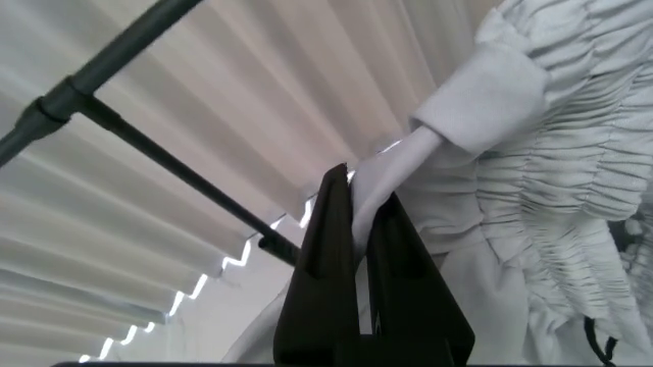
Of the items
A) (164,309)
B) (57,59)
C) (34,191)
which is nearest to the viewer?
(57,59)

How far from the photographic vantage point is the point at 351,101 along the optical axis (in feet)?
4.352

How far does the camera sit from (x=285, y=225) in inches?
65.58

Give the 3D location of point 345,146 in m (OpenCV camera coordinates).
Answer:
(0.096, -0.166, 1.445)

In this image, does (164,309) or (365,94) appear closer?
(365,94)

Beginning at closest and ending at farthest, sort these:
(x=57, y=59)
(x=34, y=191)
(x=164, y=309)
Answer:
(x=57, y=59), (x=34, y=191), (x=164, y=309)

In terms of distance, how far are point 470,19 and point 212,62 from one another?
0.936 m

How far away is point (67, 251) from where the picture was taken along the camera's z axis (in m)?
1.328

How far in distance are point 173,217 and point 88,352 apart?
1066mm

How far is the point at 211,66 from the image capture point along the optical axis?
106.9 cm

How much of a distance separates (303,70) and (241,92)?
230 mm

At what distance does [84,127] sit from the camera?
1085 mm

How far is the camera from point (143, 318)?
1666 mm

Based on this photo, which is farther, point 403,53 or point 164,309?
point 164,309

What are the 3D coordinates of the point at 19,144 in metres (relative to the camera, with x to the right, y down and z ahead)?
(-0.351, -0.047, 0.381)

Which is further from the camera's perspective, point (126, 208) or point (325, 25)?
point (126, 208)

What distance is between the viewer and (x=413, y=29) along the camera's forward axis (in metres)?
1.171

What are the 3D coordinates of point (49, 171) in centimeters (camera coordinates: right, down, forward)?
(-93.6, -4.4, 112.7)

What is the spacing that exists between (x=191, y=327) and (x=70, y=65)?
1.245 meters

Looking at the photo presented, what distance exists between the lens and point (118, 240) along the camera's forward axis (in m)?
1.358

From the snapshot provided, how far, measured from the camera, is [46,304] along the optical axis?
146.6 cm

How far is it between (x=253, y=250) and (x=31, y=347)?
1.188 metres

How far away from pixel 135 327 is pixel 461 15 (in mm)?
2126
